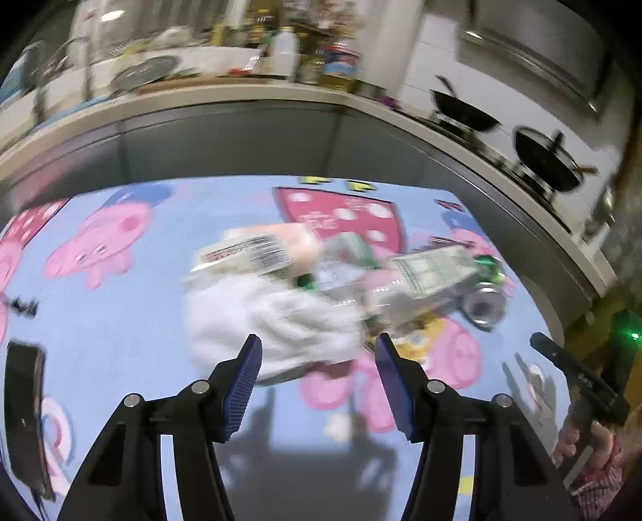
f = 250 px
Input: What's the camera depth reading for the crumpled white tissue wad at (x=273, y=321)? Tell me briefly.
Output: Close to 14.5cm.
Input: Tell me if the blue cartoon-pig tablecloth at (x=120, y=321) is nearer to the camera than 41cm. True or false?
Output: true
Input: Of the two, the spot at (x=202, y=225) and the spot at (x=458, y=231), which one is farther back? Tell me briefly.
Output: The more distant is the spot at (x=458, y=231).
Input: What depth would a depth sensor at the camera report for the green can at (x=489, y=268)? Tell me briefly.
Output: About 27.5cm.
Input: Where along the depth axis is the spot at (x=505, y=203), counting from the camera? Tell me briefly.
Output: Depth: 53.6cm.
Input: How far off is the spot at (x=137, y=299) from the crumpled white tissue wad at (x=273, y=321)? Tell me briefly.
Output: Looks like 15.9cm.
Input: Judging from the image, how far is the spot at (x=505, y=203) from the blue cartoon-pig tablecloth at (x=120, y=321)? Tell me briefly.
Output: Best guess: 85.3cm.
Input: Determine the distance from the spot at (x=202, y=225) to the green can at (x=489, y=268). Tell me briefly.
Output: Estimated: 38.4cm.
